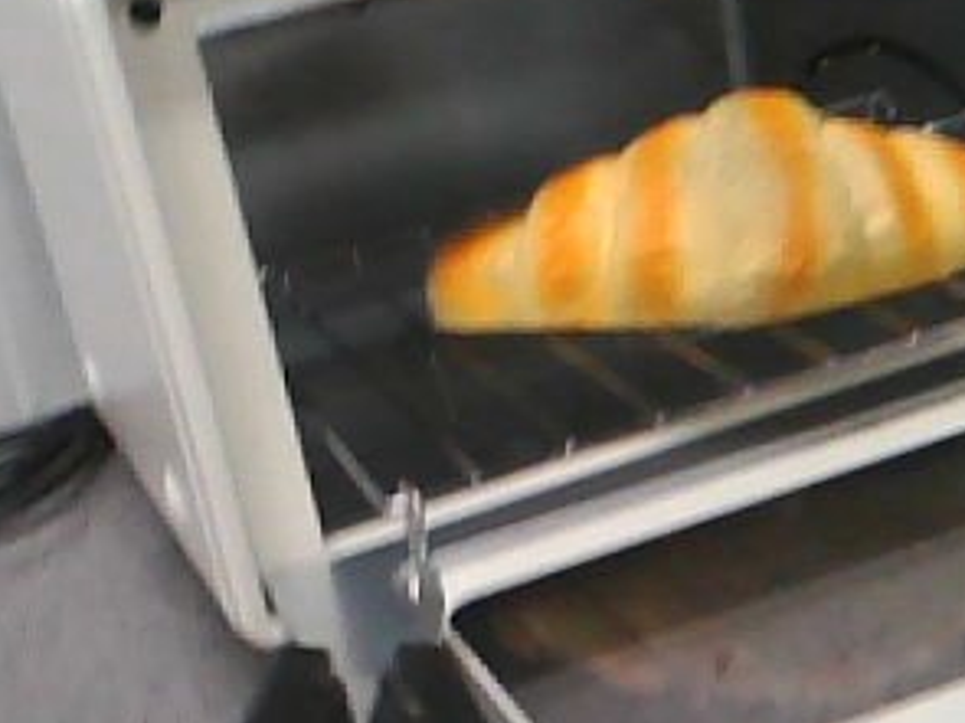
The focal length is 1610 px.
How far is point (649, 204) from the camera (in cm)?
39.6
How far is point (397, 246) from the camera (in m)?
0.597
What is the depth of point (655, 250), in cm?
39.3
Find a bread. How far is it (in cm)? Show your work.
Pixel: (760, 207)
Edges: (704, 112), (757, 321)
Size in pixels = sqrt((757 - 704)**2 + (321 - 112)**2) = 216 px
True size ~ 5.6 cm
Depth = focal length * true size / size in pixels = 1610 * 5.6 / 216 = 41.7 cm
